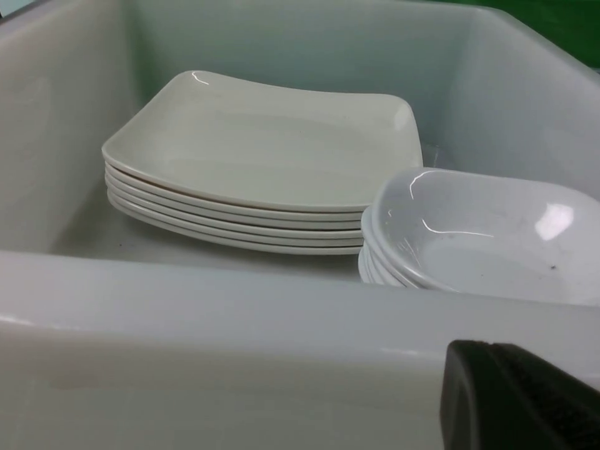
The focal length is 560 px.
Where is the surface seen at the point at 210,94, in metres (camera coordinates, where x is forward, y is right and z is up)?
(0.542, -0.086, 0.126)

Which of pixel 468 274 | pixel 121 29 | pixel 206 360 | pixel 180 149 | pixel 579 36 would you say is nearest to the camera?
pixel 206 360

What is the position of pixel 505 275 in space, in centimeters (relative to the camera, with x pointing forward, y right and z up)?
(28.2, 10.1, -2.5)

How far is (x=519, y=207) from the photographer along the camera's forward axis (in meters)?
0.313

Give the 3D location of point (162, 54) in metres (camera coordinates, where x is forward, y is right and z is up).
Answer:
(0.589, -0.144, 0.178)

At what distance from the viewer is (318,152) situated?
19.18 inches

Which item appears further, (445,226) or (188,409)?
(445,226)

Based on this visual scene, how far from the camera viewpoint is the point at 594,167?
342mm

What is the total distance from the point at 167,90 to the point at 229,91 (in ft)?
0.197

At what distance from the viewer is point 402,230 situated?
0.935 feet

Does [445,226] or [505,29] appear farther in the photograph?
[505,29]

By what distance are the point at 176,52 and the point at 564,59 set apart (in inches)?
14.45

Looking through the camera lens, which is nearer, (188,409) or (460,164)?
(188,409)

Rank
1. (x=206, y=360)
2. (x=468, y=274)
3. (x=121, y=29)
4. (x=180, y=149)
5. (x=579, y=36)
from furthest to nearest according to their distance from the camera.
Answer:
1. (x=579, y=36)
2. (x=121, y=29)
3. (x=180, y=149)
4. (x=468, y=274)
5. (x=206, y=360)

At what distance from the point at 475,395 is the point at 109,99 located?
474 mm

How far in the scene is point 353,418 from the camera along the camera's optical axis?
14.7 cm

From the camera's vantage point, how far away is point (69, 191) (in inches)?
16.75

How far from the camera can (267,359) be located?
141mm

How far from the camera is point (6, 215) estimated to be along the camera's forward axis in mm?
343

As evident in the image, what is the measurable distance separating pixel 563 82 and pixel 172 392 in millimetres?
357

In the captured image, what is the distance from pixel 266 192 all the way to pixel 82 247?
0.458 ft

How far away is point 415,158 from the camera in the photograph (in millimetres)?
457

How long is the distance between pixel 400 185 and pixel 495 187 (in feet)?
0.189
